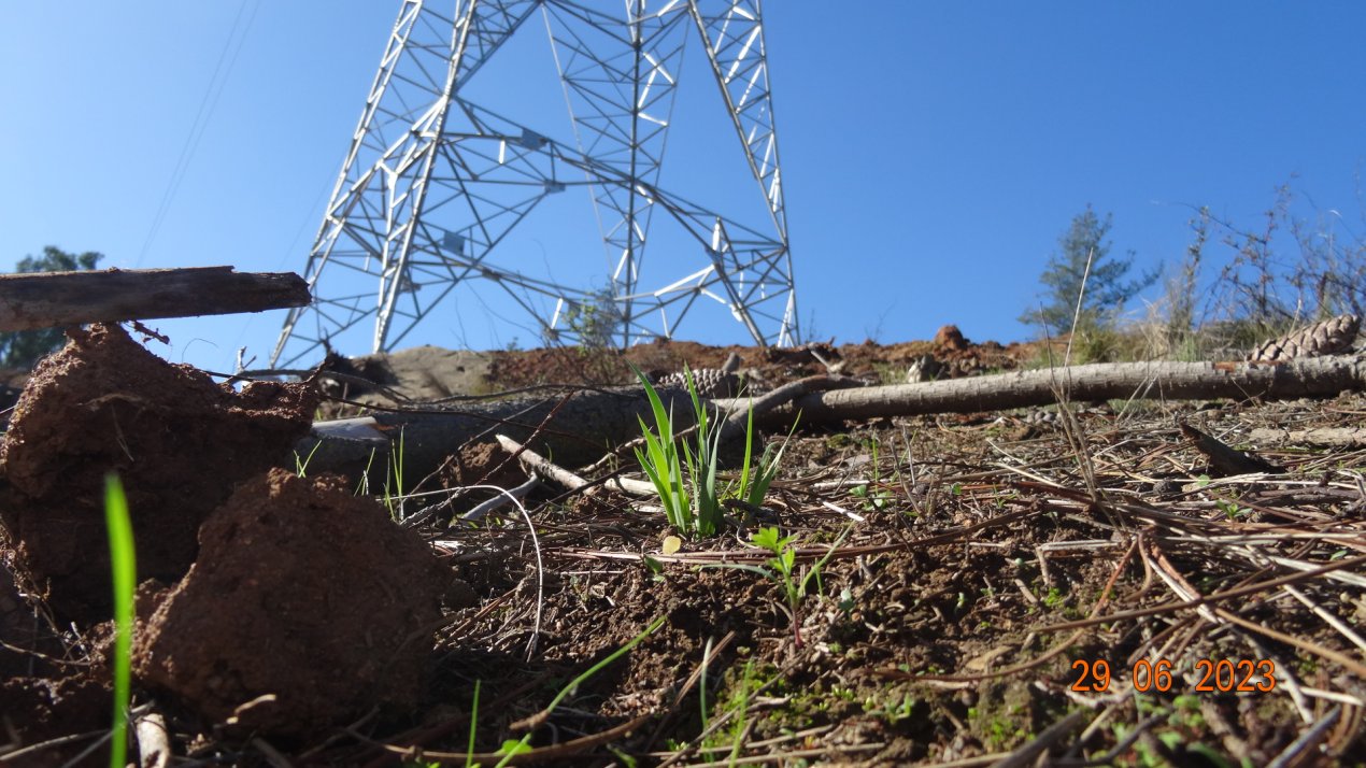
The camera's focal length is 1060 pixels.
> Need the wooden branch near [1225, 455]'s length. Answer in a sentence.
The longest visible dimension of the wooden branch near [1225, 455] is 0.093m.
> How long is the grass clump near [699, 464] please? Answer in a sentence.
The physical length of the grass clump near [699, 464] comes to roughly 0.147m.
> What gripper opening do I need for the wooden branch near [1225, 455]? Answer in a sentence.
The real width of the wooden branch near [1225, 455] is roughly 0.025m.
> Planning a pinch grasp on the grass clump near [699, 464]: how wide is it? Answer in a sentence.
For the grass clump near [699, 464], the width is 0.103m.
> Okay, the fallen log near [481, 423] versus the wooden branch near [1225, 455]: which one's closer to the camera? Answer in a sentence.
The fallen log near [481, 423] and the wooden branch near [1225, 455] differ in depth, and the closer of them is the wooden branch.
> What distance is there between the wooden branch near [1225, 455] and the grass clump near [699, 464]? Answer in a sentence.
The distance of the wooden branch near [1225, 455] from the grass clump near [699, 464] is about 0.421m.
